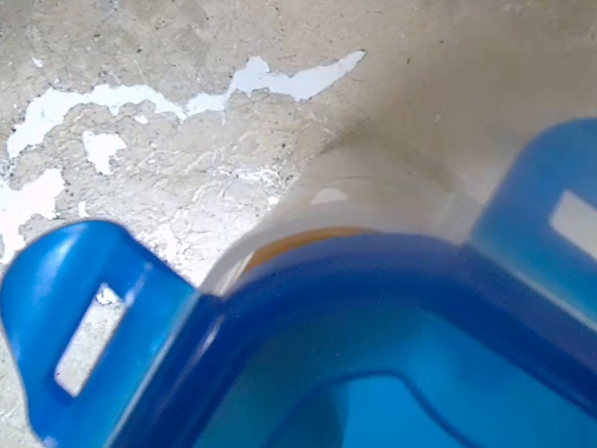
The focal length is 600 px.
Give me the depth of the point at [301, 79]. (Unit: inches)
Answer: About 9.2 in.
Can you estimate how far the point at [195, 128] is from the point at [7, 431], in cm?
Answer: About 14.3 cm.
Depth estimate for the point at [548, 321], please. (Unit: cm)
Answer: About 8.0 cm.
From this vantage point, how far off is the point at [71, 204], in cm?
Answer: About 25.6 cm.
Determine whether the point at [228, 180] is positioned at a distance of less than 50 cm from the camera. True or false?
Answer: True.
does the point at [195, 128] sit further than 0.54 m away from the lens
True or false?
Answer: False.
